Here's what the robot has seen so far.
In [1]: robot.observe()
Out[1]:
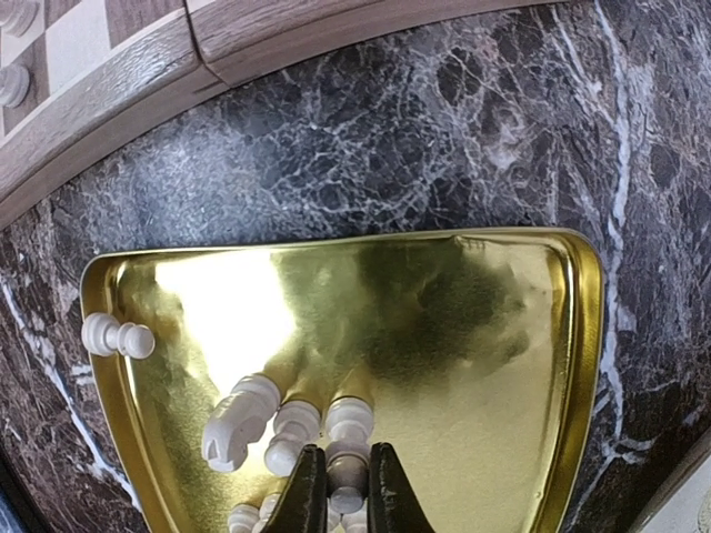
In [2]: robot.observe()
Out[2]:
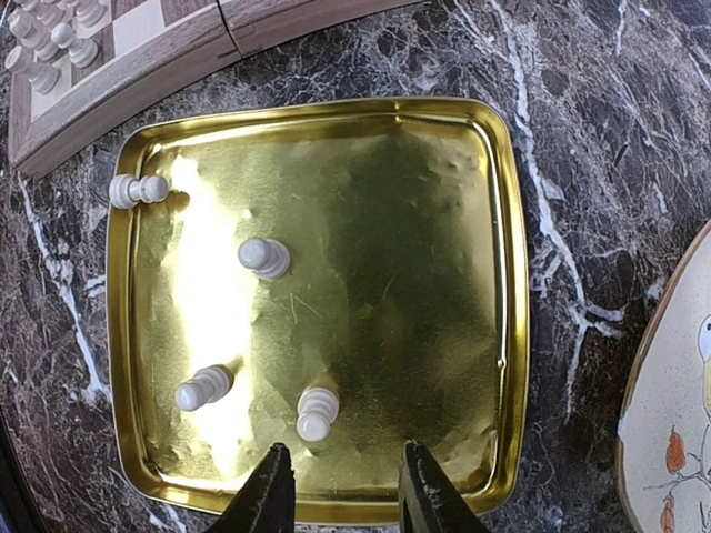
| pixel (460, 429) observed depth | 14.3 centimeters |
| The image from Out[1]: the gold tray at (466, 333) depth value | 11.5 centimeters |
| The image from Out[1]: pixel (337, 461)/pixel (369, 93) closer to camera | pixel (337, 461) |
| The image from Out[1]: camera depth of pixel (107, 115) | 9.5 centimeters |
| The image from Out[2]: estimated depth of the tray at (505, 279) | 14.6 centimeters |
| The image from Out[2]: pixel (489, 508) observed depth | 12.9 centimeters |
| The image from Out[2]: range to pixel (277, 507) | 7.3 centimeters |
